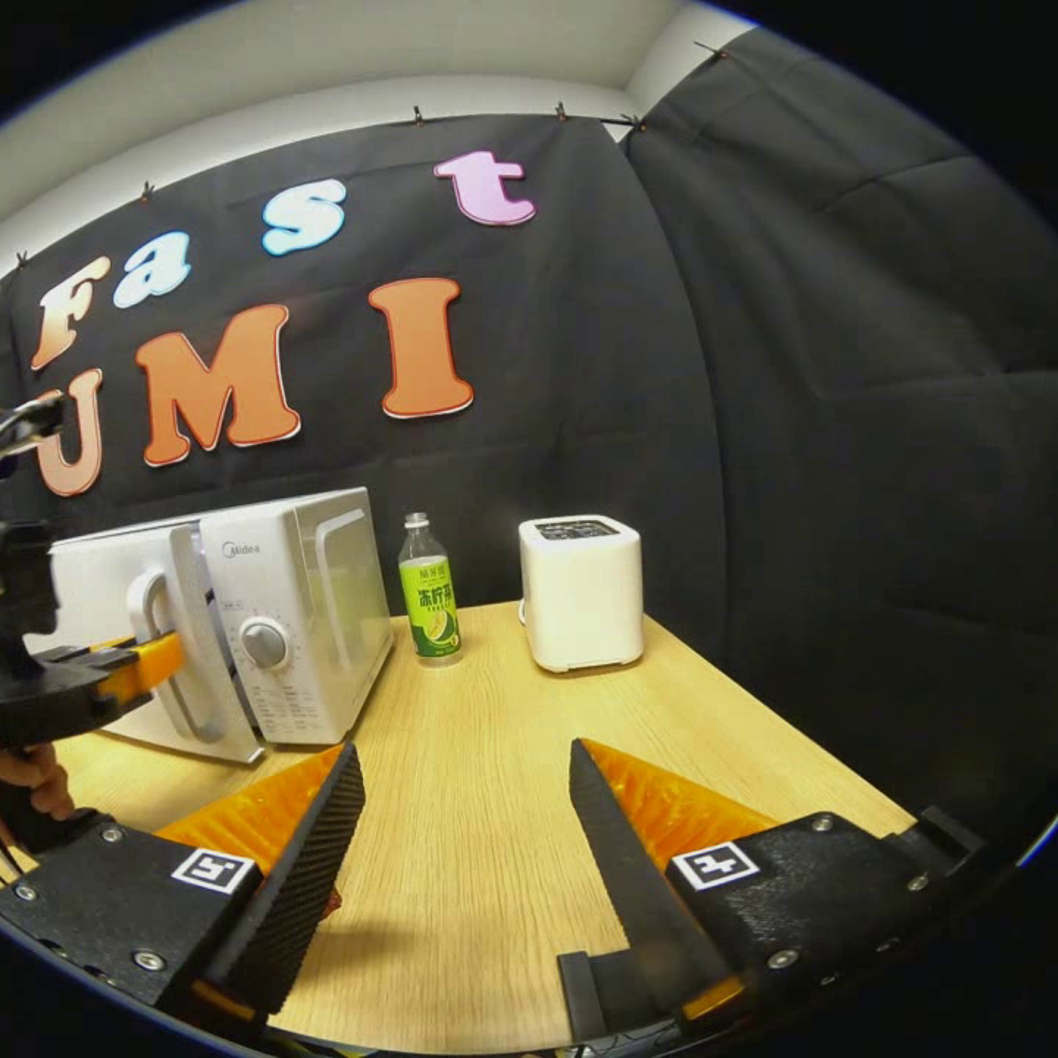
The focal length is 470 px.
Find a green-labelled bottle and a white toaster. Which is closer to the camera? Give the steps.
Green-labelled bottle: at (429, 601), depth ≈ 55.6 cm
White toaster: at (579, 588), depth ≈ 45.4 cm
Depths: 45.4 < 55.6
Closer: white toaster
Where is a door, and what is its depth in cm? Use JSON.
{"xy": [105, 588], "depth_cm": 30.2}
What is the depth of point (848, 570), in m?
0.560
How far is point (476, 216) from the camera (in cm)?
70.1
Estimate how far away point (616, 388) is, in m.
0.762
